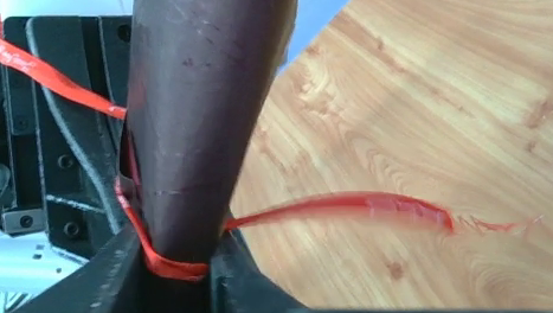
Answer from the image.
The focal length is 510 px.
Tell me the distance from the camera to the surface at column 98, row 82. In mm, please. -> 202 millimeters
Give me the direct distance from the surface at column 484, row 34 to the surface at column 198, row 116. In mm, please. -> 479 millimeters
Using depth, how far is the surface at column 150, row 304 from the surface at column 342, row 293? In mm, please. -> 370 millimeters
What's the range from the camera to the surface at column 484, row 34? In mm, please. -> 512 millimeters
